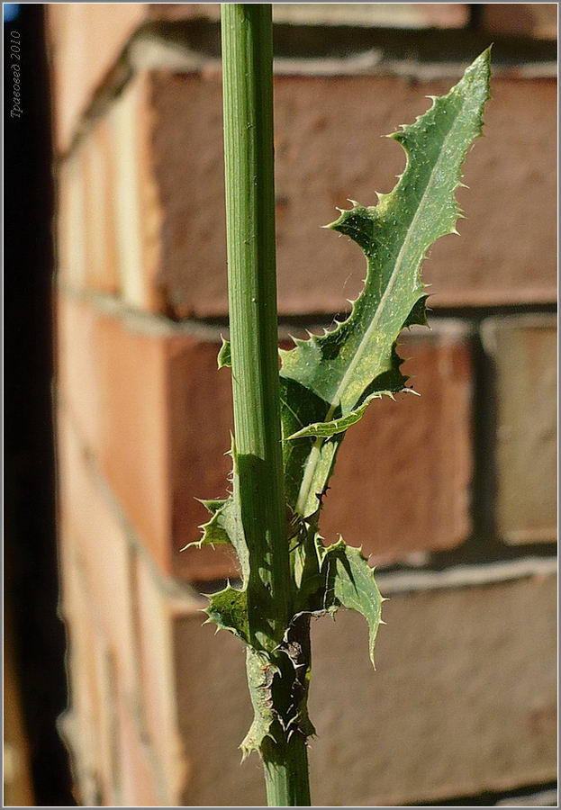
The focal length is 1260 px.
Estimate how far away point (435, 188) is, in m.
0.237
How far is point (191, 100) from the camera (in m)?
0.476
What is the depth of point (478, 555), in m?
0.538
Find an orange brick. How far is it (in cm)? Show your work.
Location: (339, 173)
Endpoints: (155, 184), (551, 198)
Size in the image = sqrt((551 - 155)**2 + (198 - 184)**2) = 396 px
Physical size ~ 15.5 cm
Distance from the camera = focal length * physical size / size in the image = 1260 * 15.5 / 396 = 49.3 cm
